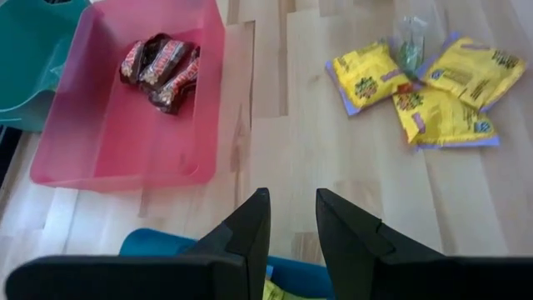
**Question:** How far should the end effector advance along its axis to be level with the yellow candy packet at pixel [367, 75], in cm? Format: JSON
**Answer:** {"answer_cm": 19.6}

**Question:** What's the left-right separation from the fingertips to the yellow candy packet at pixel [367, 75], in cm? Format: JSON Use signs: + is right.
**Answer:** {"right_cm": 9.2}

